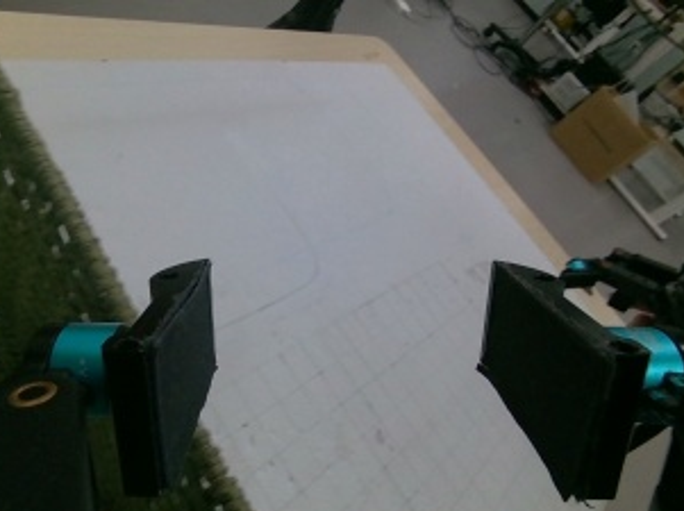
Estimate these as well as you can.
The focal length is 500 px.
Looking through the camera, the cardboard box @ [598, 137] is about 283 cm away.
